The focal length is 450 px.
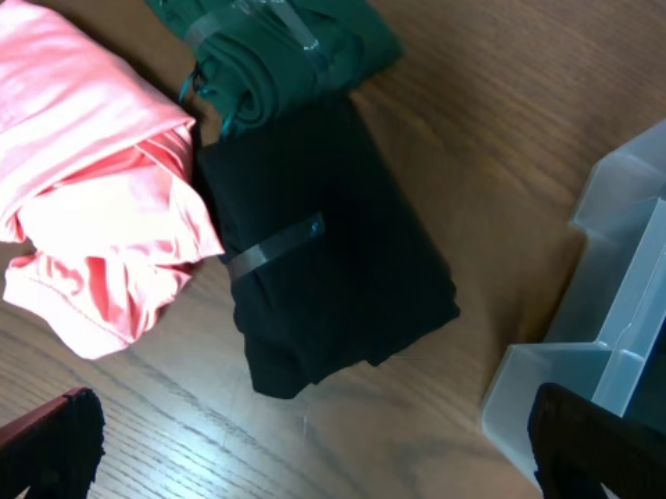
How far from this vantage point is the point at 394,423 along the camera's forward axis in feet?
1.048

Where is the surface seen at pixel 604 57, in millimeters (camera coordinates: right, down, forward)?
(217, -155, 372)

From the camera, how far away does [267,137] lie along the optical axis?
0.289 m

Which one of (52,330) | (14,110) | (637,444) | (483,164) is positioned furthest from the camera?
(483,164)

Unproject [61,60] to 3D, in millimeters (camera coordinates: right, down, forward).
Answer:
(-176, -123, 279)

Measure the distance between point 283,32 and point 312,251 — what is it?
148 mm

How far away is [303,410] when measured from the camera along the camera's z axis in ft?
1.026

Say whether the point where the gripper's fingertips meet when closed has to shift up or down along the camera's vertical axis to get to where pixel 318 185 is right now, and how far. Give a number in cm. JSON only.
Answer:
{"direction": "up", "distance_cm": 7.5}

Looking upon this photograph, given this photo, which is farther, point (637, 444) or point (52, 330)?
point (52, 330)

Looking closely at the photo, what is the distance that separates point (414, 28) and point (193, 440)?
1.140 feet

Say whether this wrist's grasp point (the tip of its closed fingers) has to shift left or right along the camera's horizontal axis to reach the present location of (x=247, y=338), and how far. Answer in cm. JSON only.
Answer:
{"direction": "left", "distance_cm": 4.8}

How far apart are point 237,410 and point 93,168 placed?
0.609 feet

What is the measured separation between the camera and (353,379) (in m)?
0.319

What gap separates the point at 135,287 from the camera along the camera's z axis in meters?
0.276

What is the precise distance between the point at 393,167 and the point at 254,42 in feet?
0.430

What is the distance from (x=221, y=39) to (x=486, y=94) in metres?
0.204

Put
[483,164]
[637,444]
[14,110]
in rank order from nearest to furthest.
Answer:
[637,444] → [14,110] → [483,164]

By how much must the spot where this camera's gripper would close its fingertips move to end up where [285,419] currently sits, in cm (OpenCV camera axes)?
(-2.7, 8.4, 21.6)

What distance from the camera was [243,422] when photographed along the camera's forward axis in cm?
30.7

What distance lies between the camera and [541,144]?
14.06 inches

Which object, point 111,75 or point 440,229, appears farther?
point 440,229

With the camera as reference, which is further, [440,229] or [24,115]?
[440,229]

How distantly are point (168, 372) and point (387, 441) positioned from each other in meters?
0.160

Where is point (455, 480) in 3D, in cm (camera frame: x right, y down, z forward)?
(8.6, 16.2, 32.0)

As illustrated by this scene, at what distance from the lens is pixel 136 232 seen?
0.876ft

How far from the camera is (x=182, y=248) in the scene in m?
0.274

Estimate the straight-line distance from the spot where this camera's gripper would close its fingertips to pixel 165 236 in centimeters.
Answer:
20.6
